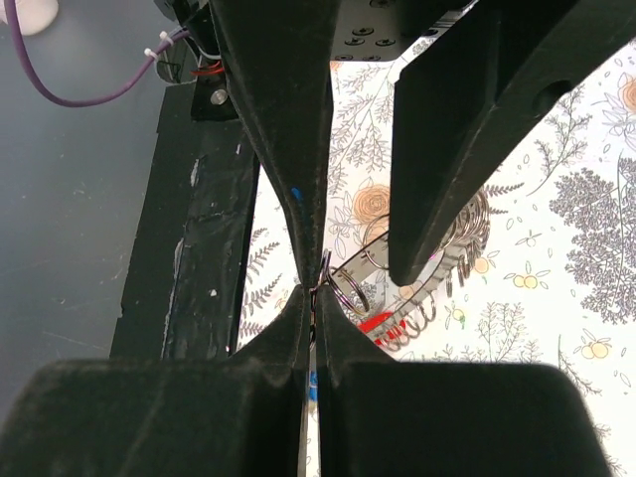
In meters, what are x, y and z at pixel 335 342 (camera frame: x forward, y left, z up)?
(0.089, -0.004, -0.023)

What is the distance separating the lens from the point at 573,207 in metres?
0.30

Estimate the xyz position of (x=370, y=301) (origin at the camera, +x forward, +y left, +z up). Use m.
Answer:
(0.313, -0.041, -0.047)

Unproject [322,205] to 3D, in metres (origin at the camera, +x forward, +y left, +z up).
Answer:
(0.107, -0.001, 0.010)

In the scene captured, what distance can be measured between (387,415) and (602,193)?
1.130ft

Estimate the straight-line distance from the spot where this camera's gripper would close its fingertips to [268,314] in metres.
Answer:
0.19

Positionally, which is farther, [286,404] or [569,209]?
[569,209]

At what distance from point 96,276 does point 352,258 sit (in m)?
0.26

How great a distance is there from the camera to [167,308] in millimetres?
356

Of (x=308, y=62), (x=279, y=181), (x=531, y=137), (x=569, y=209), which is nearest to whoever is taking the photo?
(x=308, y=62)

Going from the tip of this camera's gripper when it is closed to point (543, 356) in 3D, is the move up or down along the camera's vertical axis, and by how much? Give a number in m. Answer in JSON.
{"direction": "down", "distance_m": 0.060}

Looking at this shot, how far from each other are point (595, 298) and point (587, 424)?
0.30 m

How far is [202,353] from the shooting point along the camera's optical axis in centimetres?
33.6

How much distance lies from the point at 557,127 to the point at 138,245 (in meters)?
0.40

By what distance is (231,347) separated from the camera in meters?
0.33

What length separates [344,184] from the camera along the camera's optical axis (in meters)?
0.35

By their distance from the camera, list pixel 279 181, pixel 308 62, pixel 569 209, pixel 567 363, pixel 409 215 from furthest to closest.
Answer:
pixel 569 209
pixel 567 363
pixel 409 215
pixel 279 181
pixel 308 62

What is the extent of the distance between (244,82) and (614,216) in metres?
0.32

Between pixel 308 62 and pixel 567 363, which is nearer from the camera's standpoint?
pixel 308 62

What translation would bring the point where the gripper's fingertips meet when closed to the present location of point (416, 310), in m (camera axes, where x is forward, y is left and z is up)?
(0.153, -0.078, -0.033)

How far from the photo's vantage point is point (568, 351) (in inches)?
10.56

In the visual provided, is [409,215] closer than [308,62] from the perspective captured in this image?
No

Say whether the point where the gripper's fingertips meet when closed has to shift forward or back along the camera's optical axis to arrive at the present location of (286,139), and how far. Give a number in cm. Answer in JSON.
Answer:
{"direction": "back", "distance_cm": 6.3}

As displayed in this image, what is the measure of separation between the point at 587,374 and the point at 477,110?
0.26 meters

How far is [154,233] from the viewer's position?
0.39 m

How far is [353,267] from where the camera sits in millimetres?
320

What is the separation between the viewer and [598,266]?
0.28 metres
